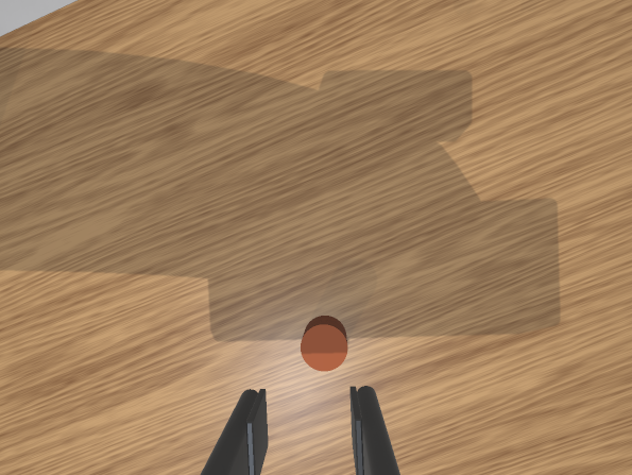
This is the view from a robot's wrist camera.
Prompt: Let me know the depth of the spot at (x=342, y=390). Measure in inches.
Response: Around 11.9 inches.

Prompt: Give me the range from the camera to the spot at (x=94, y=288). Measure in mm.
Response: About 310 millimetres.

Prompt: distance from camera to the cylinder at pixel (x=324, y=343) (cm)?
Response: It's roughly 27.2 centimetres from the lens.

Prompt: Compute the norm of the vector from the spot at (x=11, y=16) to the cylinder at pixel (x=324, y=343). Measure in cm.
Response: Just about 137.7 centimetres.

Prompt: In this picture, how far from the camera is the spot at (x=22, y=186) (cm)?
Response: Approximately 31.2 centimetres.

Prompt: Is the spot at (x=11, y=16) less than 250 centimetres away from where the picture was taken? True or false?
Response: True

